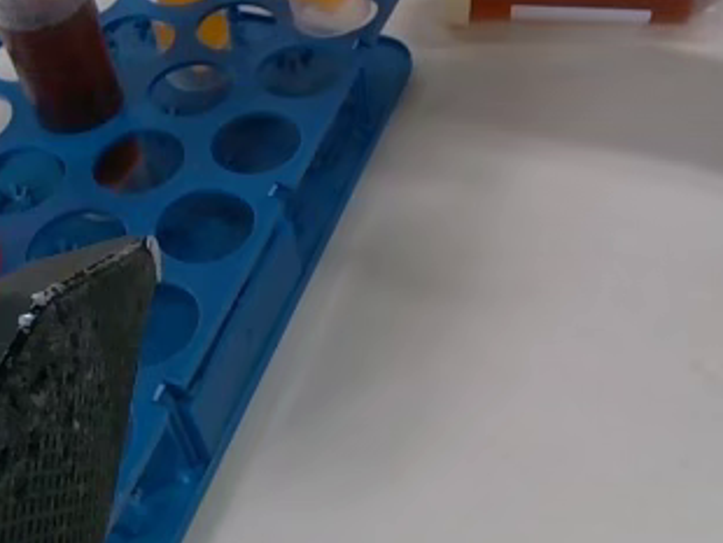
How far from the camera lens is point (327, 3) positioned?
306 mm

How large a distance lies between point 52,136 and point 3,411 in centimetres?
23.8

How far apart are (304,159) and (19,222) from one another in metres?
0.083

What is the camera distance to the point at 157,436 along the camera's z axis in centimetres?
22.5

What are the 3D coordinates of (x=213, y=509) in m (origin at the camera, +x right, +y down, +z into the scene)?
(-0.040, 0.064, 0.257)

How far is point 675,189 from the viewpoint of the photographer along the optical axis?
0.320 meters

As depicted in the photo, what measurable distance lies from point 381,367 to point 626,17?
188 millimetres

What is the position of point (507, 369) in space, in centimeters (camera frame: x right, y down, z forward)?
(4.3, 2.9, 27.9)

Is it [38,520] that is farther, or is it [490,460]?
[490,460]

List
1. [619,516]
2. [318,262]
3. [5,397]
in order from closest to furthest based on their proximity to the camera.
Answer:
[5,397]
[619,516]
[318,262]

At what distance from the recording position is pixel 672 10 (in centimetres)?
36.2

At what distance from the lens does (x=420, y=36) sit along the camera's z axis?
0.380 m

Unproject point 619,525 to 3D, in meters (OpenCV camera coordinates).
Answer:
(0.068, 0.067, 0.247)

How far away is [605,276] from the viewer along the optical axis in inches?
11.72

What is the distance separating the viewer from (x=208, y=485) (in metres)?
0.259

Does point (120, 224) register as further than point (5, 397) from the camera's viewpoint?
Yes

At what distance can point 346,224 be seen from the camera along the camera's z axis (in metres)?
0.319

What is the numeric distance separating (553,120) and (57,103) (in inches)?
6.96

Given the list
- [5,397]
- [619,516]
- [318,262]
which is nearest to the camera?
[5,397]

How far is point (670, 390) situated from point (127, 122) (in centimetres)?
18.4

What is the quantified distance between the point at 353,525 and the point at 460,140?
151 mm

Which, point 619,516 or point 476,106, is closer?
point 619,516

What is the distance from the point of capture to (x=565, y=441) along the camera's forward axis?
26.3cm
